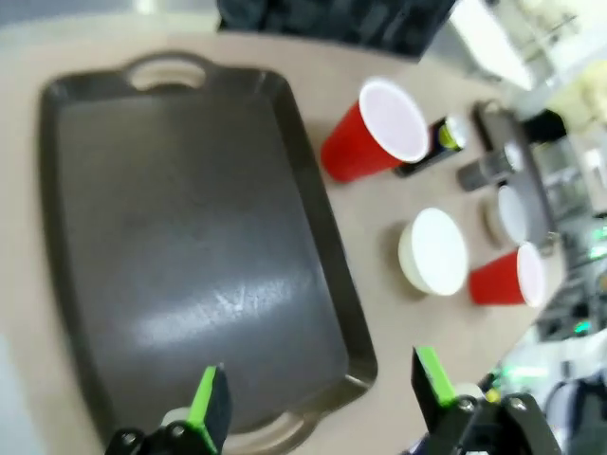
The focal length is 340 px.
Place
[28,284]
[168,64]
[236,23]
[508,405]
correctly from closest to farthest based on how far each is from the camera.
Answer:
1. [508,405]
2. [28,284]
3. [168,64]
4. [236,23]

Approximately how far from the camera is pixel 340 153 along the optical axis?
0.374 m

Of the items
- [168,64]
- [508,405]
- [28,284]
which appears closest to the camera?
[508,405]

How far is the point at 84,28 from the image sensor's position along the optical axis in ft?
0.954

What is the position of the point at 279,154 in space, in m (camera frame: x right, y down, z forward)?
(-0.019, -0.092, 0.383)

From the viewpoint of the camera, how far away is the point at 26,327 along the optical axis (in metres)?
0.217

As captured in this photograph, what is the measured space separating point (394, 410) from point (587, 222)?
10.782 ft

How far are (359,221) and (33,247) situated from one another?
1.187ft

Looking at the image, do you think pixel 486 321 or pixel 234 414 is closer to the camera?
pixel 234 414

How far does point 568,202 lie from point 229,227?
11.217 feet

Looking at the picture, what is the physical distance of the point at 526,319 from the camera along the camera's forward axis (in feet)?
2.052

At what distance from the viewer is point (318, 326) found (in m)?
0.362

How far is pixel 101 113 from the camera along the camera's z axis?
0.285m

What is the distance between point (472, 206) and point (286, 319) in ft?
1.431

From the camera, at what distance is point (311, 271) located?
372 mm

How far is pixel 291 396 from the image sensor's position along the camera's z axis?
328 millimetres

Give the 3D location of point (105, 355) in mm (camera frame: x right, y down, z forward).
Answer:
(-163, 103, 251)

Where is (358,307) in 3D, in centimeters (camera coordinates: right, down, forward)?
(6.6, 7.8, 36.1)

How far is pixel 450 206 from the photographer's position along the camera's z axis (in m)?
0.538

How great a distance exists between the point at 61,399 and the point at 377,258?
0.383 m

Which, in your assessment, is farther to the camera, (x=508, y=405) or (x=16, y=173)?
(x=16, y=173)

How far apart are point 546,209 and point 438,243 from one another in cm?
61.1

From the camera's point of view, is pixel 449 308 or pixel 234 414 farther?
pixel 449 308
